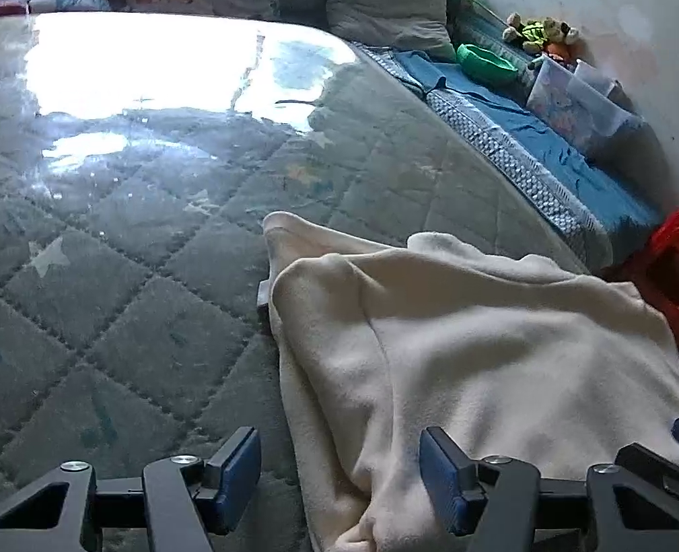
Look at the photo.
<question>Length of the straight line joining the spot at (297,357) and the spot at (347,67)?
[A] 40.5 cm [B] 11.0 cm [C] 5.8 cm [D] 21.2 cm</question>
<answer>A</answer>
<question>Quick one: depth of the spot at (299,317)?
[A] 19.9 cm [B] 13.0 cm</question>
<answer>A</answer>
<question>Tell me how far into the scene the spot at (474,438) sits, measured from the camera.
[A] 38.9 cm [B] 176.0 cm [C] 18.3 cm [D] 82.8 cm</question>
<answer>C</answer>
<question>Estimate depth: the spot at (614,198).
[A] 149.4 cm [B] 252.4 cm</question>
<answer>A</answer>
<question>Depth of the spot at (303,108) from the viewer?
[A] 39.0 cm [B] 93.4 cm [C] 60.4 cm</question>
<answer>A</answer>
